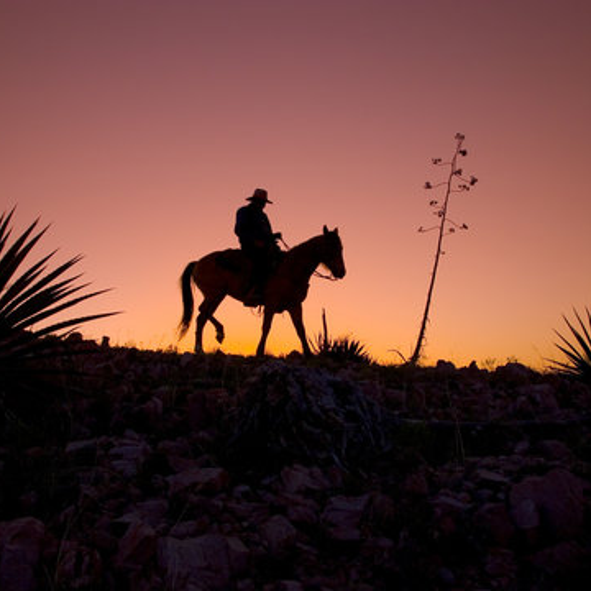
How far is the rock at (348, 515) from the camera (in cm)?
366.0
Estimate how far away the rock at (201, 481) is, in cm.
406.8
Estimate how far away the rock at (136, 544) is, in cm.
328.9
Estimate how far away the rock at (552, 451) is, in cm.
510.9
